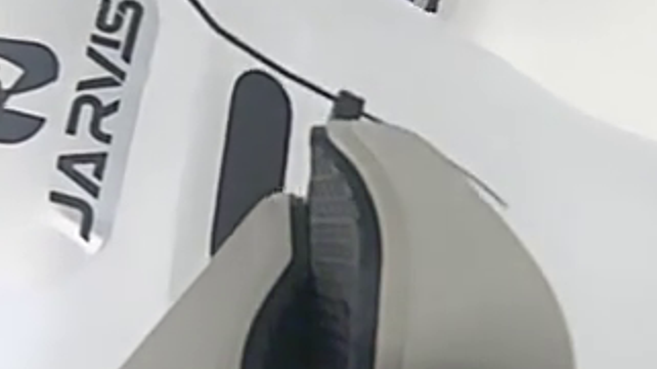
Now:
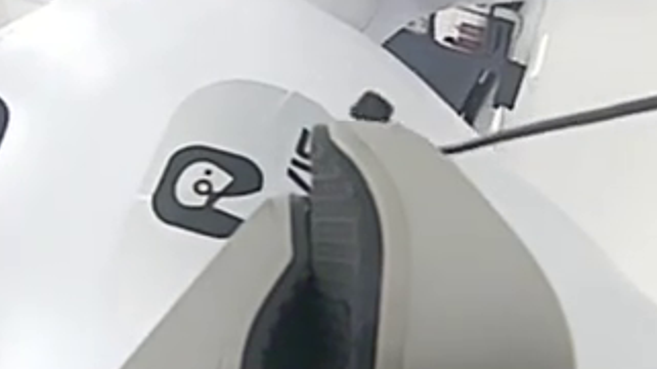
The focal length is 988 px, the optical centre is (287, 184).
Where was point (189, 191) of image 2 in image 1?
out of view
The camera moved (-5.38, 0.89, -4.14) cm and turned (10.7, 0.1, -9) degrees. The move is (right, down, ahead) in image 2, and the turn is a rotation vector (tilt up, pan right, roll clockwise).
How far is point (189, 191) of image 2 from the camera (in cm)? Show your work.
Match in image 1: out of view, so can't triangulate
Estimated depth ≈ 30.8 cm
